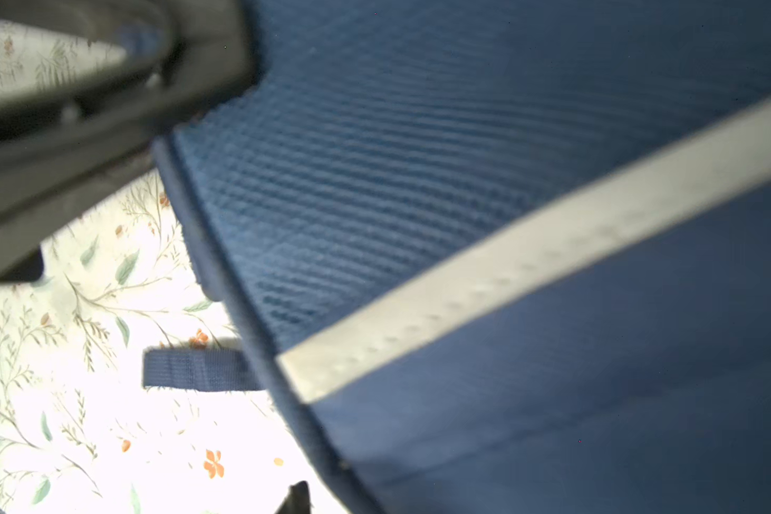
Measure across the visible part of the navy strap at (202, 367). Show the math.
True span ≈ 2.5 cm
Opposite edges: (202, 390), (203, 350)
Span in the image = √((203 - 202)² + (390 - 350)²) = 40 px
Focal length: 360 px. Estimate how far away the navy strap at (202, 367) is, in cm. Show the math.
Depth = focal length · true span / span in the image = 360 · 2.5 / 40 = 22.5 cm
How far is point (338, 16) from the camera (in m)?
0.058
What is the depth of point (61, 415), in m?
0.273
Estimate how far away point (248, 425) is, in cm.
21.7
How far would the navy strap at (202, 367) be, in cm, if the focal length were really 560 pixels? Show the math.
Depth = focal length · true span / span in the image = 560 · 2.5 / 40 = 35.0 cm
